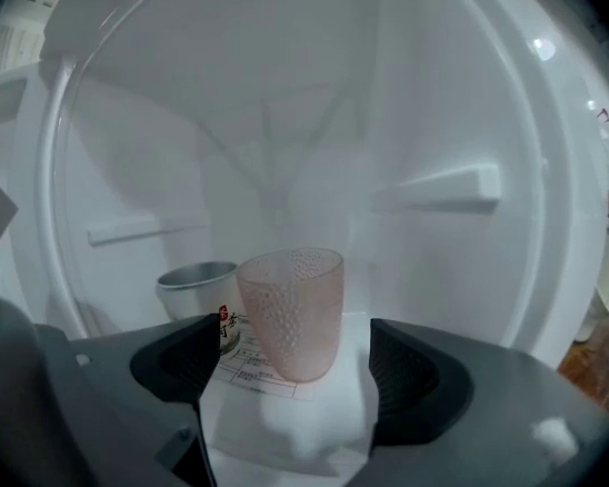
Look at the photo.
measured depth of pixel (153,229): 0.134 meters
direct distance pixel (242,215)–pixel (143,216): 0.114 meters
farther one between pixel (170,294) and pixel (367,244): pixel (367,244)
